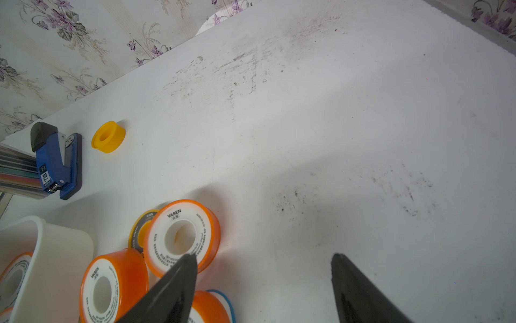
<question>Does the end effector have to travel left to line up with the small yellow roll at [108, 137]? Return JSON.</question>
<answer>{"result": true}</answer>
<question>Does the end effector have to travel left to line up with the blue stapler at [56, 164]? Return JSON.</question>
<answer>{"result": true}</answer>
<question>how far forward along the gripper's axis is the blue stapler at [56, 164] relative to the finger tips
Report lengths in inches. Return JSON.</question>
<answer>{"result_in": 8.2}</answer>
